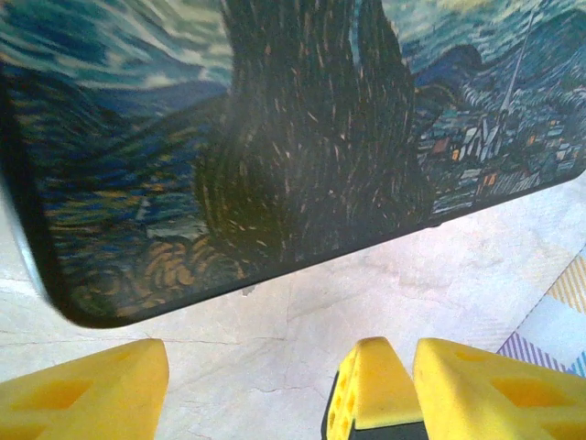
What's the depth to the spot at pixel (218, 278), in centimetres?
8.7 centimetres.
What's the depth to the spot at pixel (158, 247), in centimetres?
7.5 centimetres.
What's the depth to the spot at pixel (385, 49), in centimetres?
8.2 centimetres.
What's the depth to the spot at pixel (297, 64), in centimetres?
7.2 centimetres.
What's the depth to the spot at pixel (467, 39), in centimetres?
9.5 centimetres.
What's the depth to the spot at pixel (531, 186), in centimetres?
15.8 centimetres.
